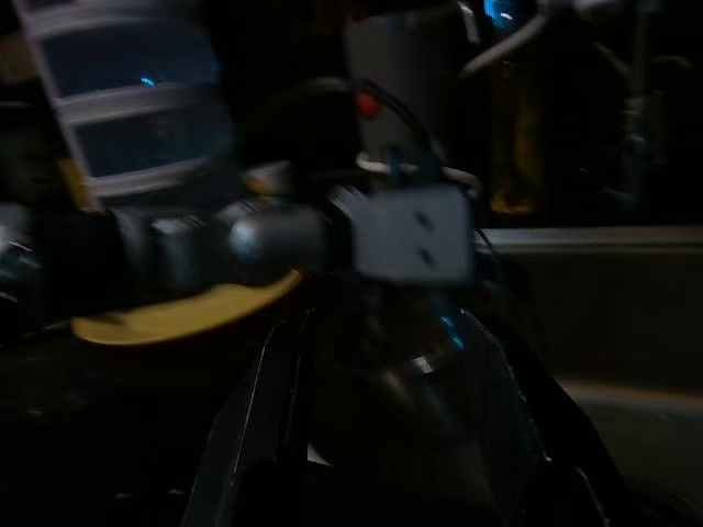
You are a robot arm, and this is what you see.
In this picture, how far from the camera is the point at (276, 425)? Roughly is fine. Use a full sentence.
=> Seen from the camera, the point at (276, 425) lies at a depth of 3 in.
What's the depth to the point at (423, 249)? Roughly is fine. Use a full sentence.
=> From where the picture was taken, the point at (423, 249) is about 10 in away.
What depth would a depth sensor at the camera report for the point at (498, 413)? Roughly is fine. Use a full sentence.
=> Measured from the camera, the point at (498, 413) is 3 in away.
Using depth, how far is the point at (321, 212) from the point at (227, 453)? Roughly is fine. Use a full sentence.
=> The vector from the point at (321, 212) to the point at (227, 453) has a length of 9 in.
Is the point at (227, 453) less than 4 in away from where the picture was taken?
=> Yes
Give me the range from the camera to the point at (321, 212). Roughly is fine. Use a full sentence.
=> The scene depth at the point at (321, 212) is 11 in.
